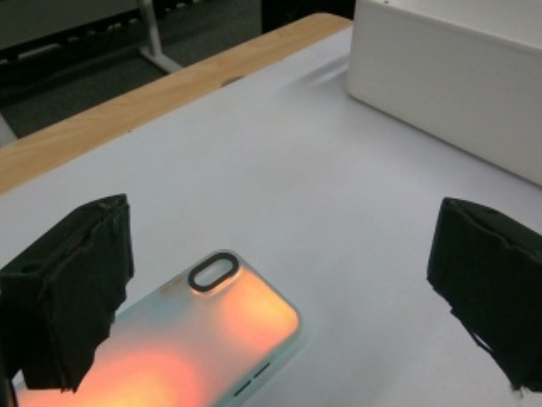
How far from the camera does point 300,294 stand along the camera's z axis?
0.223 metres

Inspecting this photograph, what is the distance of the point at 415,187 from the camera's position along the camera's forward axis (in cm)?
28.8

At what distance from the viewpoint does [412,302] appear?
8.72 inches

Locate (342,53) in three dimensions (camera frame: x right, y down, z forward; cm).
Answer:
(8.4, -17.8, 44.1)

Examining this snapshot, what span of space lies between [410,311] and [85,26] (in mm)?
2021

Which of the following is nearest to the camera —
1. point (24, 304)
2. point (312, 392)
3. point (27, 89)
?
point (24, 304)

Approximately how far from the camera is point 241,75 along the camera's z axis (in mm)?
440

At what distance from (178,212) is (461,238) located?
20.9cm

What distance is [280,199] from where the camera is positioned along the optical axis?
0.276m

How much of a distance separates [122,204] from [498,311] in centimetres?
8.6

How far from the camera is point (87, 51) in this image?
5.950 feet

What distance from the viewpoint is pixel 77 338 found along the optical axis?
0.068 meters

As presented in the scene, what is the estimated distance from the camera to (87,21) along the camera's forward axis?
145.1 centimetres

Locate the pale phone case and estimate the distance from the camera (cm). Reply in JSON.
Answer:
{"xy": [205, 345], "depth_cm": 19.1}

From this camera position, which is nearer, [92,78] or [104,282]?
[104,282]

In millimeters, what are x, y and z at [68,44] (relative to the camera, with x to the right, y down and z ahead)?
(-1063, -833, 1856)

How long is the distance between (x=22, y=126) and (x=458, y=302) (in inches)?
66.47

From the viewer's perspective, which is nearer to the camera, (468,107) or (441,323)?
(441,323)
